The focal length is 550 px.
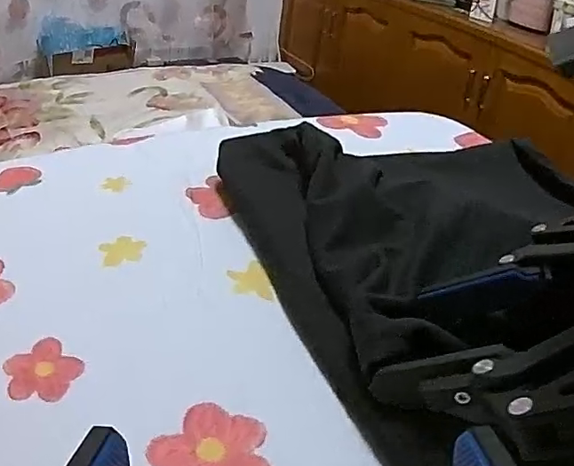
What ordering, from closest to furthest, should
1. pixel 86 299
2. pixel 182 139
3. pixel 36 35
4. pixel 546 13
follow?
pixel 86 299
pixel 182 139
pixel 546 13
pixel 36 35

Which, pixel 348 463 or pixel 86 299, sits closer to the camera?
pixel 348 463

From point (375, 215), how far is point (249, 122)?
91.4cm

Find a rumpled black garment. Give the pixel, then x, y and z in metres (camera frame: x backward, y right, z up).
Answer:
(394, 228), at (-0.302, 0.059, 0.003)

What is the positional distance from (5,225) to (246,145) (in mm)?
166

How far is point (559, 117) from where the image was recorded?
49.66 inches

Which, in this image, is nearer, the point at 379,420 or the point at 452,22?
the point at 379,420

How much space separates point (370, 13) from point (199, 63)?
0.731 metres

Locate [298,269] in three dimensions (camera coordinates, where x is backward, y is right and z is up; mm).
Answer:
(-279, 6, -19)

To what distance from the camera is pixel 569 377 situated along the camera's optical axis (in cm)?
15.6

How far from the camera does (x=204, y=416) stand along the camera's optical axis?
20.3 centimetres

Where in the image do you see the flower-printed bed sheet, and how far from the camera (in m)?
[91, 326], 0.234 m

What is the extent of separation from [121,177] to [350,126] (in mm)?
206

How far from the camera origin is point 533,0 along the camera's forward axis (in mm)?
1490

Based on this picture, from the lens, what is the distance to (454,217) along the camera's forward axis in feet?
0.999

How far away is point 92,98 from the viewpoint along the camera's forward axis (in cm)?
122.4

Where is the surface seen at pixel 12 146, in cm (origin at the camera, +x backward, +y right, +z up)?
(-97.7, -53.7, 18.4)

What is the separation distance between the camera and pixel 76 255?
0.274 metres

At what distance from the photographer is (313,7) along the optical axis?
2.085 meters
